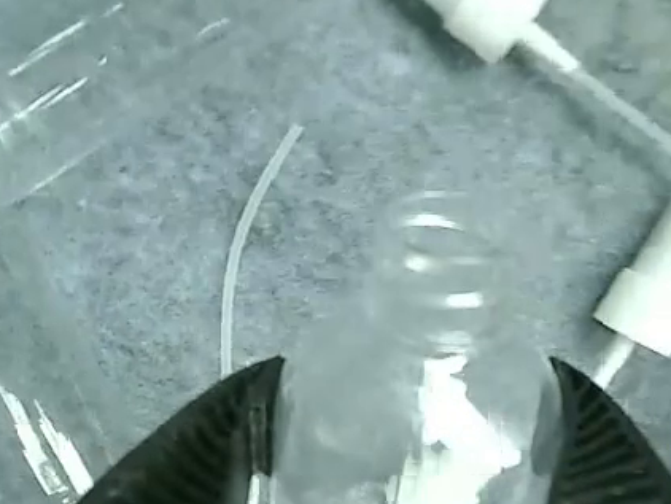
<question>Which is closest to the camera between the loose thin dip tube at (245, 231) and the point at (582, 495)?</question>
<answer>The point at (582, 495).</answer>
<question>Is the point at (102, 80) more than 0.09 m from where the picture was taken? (yes/no)</question>
<answer>Yes.</answer>
<question>the point at (172, 115) further than 0.25 m from cam
(yes/no)</question>
<answer>No.</answer>
<question>At what distance from the camera does the point at (337, 226) appear (m)?</question>
<answer>0.21 m.</answer>
<question>Tell me the distance from the camera to the point at (395, 129). Measure in m.</question>
<answer>0.20 m.</answer>
<question>What's the depth to the point at (77, 86) (m)?</question>
<answer>0.20 m.</answer>
<question>How far apart are the loose thin dip tube at (245, 231) and the point at (104, 34) in real space, point to point (m)?</question>
<answer>0.06 m.</answer>
